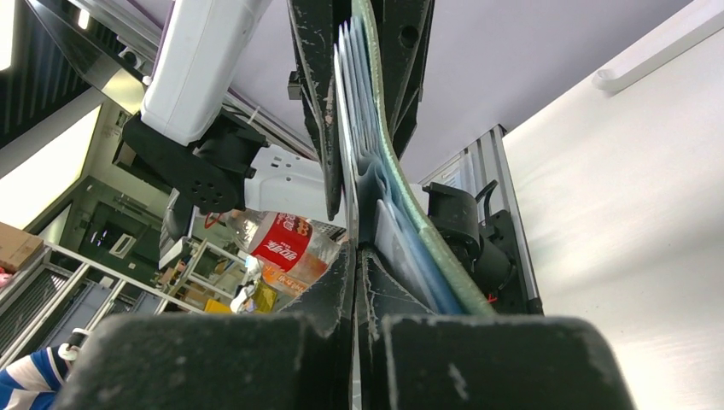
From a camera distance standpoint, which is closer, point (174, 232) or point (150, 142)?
point (150, 142)

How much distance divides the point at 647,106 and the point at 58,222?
550.6cm

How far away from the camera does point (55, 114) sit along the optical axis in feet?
12.04

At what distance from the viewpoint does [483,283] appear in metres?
0.43

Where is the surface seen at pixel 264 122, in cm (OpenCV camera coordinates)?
(-18.5, -16.2, 71.3)

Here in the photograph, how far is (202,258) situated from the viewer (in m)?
4.37

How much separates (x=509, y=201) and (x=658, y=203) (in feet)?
0.62

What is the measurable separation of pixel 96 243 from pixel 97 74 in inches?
186.12

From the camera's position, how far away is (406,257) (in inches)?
4.13

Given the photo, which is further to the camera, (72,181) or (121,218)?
(121,218)

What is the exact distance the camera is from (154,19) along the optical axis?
62.3 cm

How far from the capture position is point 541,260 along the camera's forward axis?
436 millimetres

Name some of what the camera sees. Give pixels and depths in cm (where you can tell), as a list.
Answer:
- bottle (286, 241): 64.6 cm
- thin pale card (344, 128)

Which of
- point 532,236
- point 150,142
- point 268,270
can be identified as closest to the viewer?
point 150,142

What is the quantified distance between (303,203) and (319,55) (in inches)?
9.51

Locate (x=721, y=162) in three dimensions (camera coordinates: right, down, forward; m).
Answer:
(0.331, -0.040, 0.336)

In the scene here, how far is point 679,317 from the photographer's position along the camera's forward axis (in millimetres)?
299

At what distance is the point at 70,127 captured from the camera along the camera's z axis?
3.73 metres
